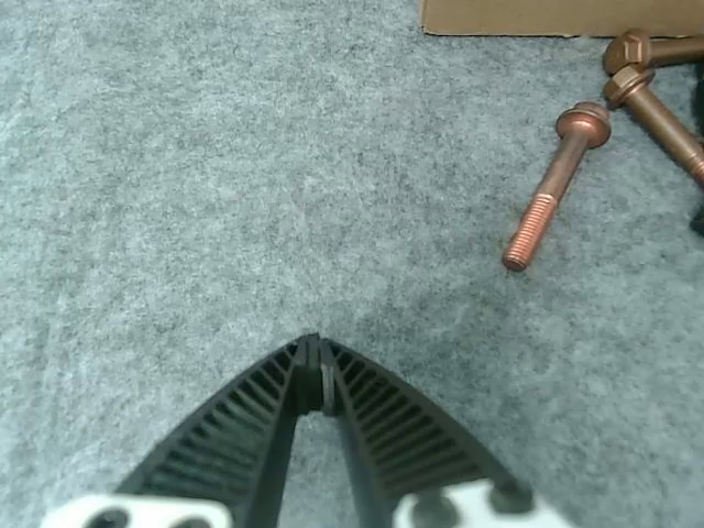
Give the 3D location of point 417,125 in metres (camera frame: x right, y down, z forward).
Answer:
(0.029, -0.059, 0.213)

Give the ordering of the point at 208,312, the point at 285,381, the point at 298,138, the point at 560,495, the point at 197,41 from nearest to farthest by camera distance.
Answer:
the point at 285,381, the point at 560,495, the point at 208,312, the point at 298,138, the point at 197,41

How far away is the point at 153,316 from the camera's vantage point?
0.585ft

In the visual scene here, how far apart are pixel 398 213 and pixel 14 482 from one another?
0.519 ft

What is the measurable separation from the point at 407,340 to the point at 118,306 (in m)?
0.105

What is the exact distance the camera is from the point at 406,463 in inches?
3.39

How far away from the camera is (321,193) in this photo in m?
0.199

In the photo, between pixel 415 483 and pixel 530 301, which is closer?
pixel 415 483

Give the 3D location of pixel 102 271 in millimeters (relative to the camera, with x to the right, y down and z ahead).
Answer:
(-92, 3, 186)

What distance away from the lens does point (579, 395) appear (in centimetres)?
16.7

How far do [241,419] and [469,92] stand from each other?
17.7 centimetres

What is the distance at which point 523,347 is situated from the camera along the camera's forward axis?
17.4cm

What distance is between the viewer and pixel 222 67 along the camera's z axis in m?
0.227

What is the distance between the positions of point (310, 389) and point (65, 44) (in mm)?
216

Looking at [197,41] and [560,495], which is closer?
[560,495]

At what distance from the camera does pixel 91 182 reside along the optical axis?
0.202 meters

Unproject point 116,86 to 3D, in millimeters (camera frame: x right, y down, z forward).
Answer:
(-104, -79, 222)

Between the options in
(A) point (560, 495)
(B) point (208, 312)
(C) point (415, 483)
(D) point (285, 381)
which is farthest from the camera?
(B) point (208, 312)

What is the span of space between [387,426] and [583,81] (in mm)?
195

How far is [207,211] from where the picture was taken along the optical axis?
0.196m

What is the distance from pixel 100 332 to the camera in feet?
0.577

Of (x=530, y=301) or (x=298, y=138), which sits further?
(x=298, y=138)

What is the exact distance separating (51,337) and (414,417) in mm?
141
